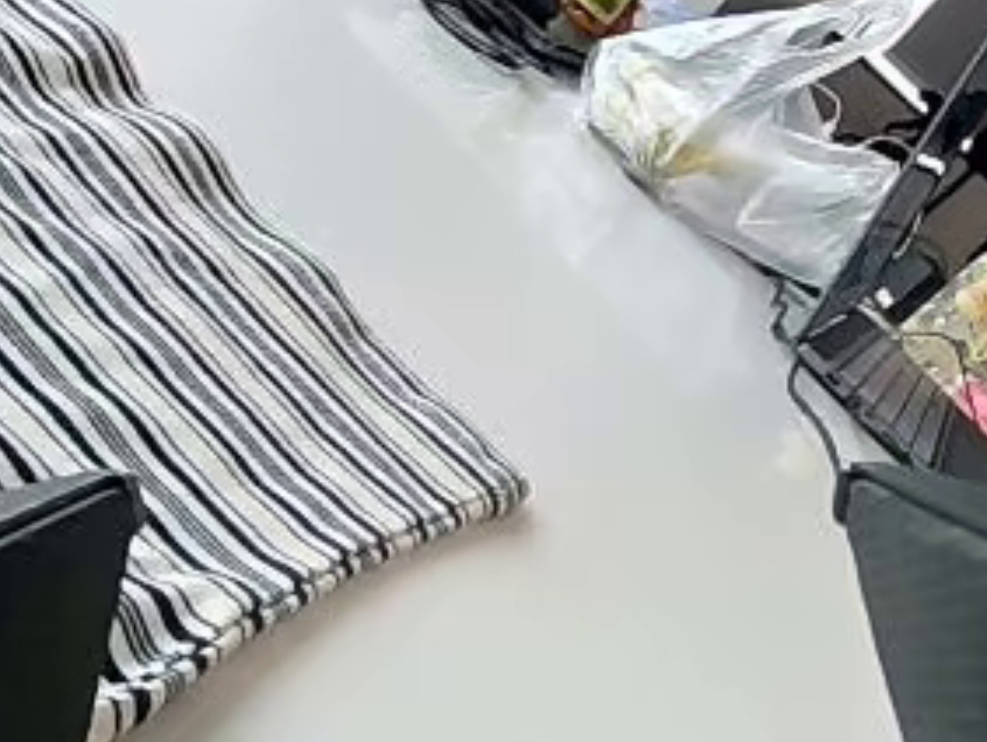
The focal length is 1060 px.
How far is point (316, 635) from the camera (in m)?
0.230
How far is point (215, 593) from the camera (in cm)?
21.0
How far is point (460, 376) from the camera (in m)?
0.365
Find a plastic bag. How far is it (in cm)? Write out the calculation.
Pixel: (698, 106)
Edges: (739, 18), (782, 270)
Span in pixels = √((782 - 739)² + (270 - 18)²) = 256 px
Real span ≈ 18.8 cm
Depth = focal length × real span / span in pixels = 1060 × 18.8 / 256 = 77.8 cm
